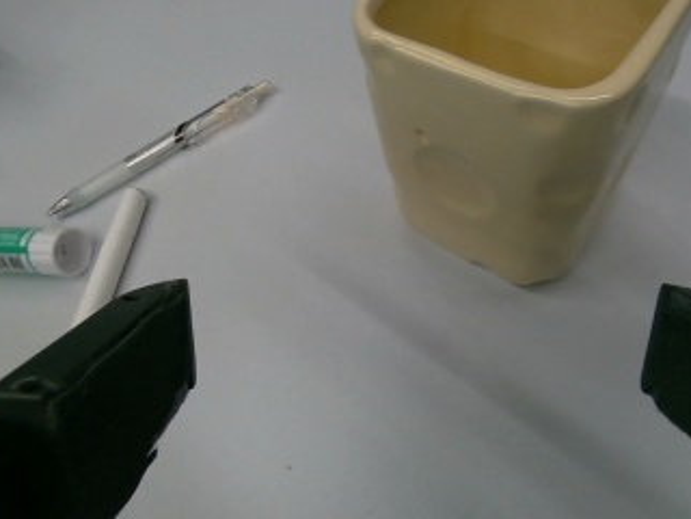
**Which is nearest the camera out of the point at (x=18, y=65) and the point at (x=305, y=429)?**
The point at (x=305, y=429).

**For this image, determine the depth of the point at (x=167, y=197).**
26.7 cm.

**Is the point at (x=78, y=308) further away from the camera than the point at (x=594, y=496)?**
Yep.

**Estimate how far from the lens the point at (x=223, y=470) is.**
18.9 cm.

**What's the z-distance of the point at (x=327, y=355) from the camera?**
20.0 cm.

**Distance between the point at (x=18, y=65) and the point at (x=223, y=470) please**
35.7 cm.

